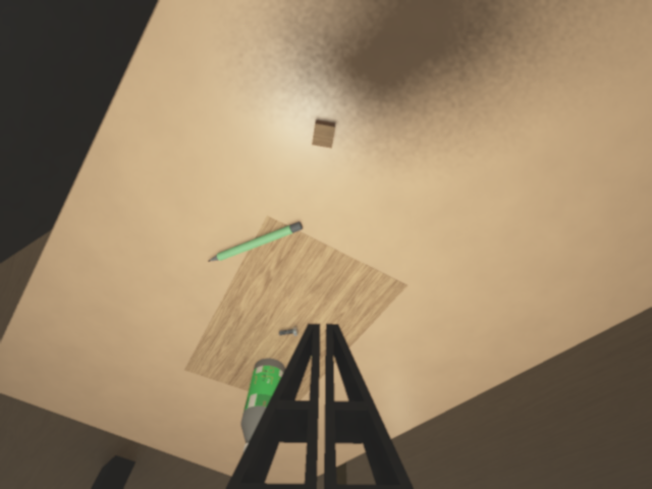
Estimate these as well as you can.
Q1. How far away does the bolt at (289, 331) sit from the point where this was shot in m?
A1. Roughly 0.493 m.

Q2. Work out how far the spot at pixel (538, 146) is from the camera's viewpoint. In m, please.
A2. Roughly 0.345 m.

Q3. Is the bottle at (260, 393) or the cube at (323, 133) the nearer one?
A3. The cube.

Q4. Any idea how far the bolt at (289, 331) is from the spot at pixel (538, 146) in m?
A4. Roughly 0.408 m.

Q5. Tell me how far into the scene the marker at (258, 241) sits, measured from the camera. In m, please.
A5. Roughly 0.404 m.

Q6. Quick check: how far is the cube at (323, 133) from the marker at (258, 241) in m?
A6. Roughly 0.161 m.

